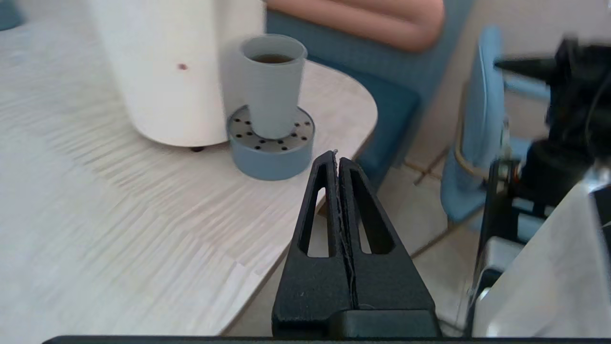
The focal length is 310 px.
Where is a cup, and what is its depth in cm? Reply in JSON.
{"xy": [274, 54], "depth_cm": 39.9}
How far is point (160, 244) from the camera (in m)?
0.348
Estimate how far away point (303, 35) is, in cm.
133.7
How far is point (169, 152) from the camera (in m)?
0.454
